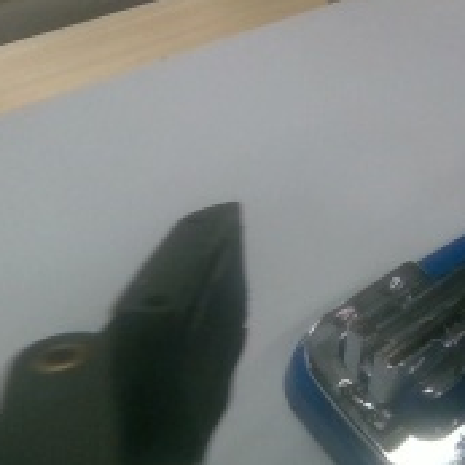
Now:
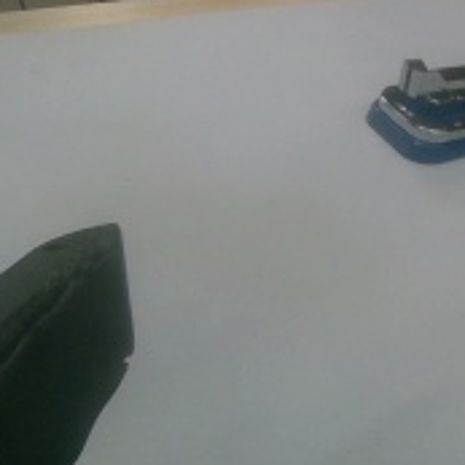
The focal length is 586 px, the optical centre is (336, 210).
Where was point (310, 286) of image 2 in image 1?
out of view
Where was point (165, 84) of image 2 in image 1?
out of view
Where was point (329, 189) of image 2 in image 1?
out of view
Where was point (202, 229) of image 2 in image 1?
out of view
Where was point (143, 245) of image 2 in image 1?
out of view
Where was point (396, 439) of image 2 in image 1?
out of view
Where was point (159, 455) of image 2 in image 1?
out of view
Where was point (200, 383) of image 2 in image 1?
out of view
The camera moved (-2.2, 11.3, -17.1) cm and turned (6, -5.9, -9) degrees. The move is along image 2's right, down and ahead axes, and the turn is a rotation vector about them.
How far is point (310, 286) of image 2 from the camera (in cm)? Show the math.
Same point in image 1: out of view, so can't triangulate
Estimated depth ≈ 22.2 cm
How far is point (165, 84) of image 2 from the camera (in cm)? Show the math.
Same point in image 1: out of view, so can't triangulate
Estimated depth ≈ 33.3 cm
